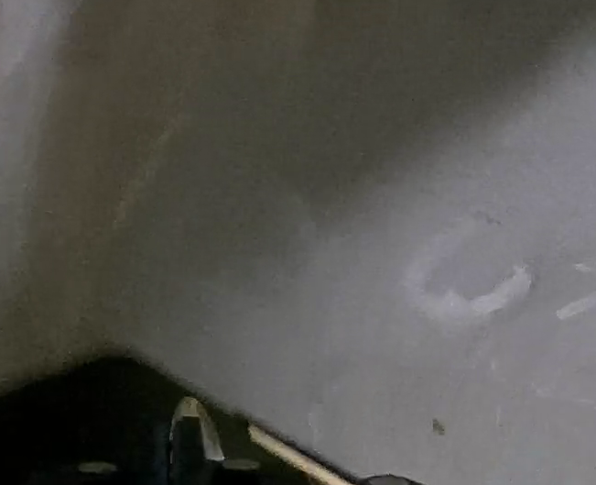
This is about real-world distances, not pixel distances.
- straight-line distance point x=11, y=257 to point x=525, y=74: 35.1 cm
- farther item, point x=291, y=292 vs point x=11, y=257: Point x=11, y=257
- point x=121, y=283 rearward offset from point x=532, y=441: 11.1 cm
- Distance (point x=93, y=245, point x=121, y=283): 2.9 cm
- depth reading for point x=226, y=221: 33.9 cm
